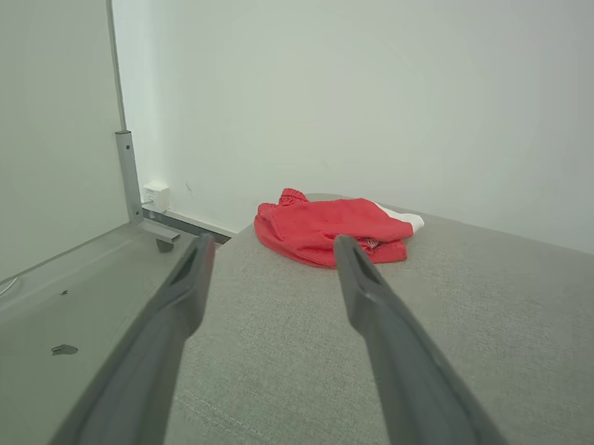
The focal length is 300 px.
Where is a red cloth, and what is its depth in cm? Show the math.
Pixel: (300, 224)
Edge pixels: (254, 220), (402, 241)
Apparent size = √((402 - 254)² + (241 - 220)²) = 149 px
Physical size ≈ 20.9 cm
Depth = focal length · physical size / apparent size = 300 · 20.9 / 149 = 42.1 cm
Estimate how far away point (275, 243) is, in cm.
40.1
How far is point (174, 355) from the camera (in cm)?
7.2
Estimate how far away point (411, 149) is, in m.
0.67
